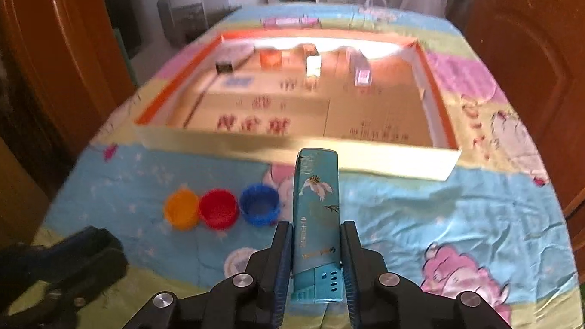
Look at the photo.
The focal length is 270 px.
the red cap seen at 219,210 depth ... 18.7 cm
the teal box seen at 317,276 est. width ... 2.1 cm
